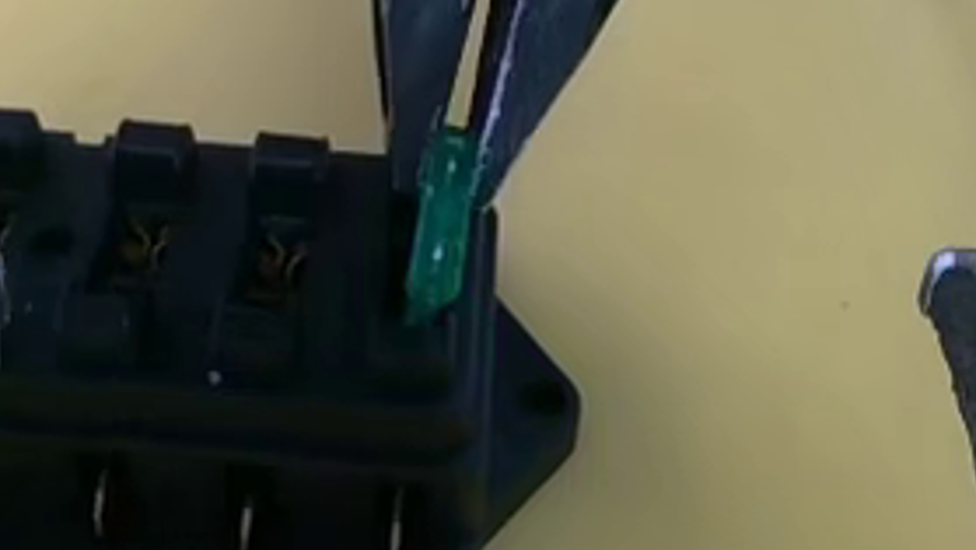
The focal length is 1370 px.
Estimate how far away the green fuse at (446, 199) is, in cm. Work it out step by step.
Actual size ≈ 1.9 cm
Endpoints: (429, 319), (456, 132)
Apparent size = √((456 − 429)² + (319 − 132)²) = 189 px
Distance from the camera = focal length × actual size / apparent size = 1370 × 1.9 / 189 = 13.8 cm
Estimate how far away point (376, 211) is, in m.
0.145
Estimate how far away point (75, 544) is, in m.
0.143
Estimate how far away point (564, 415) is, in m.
0.153
